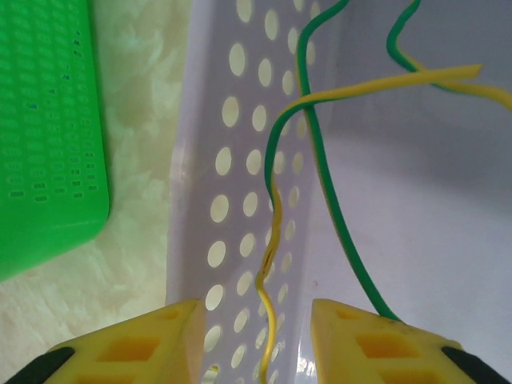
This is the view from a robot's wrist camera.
Prompt: Along the gripper's forward direction, how far do the fingertips have left to the green basket located at (54, 188), in cm? Leave out the unit.
Response: 9.4

Prompt: Is the green basket located at (54, 188) on the left or right of the gripper as seen in the photo?
Response: left

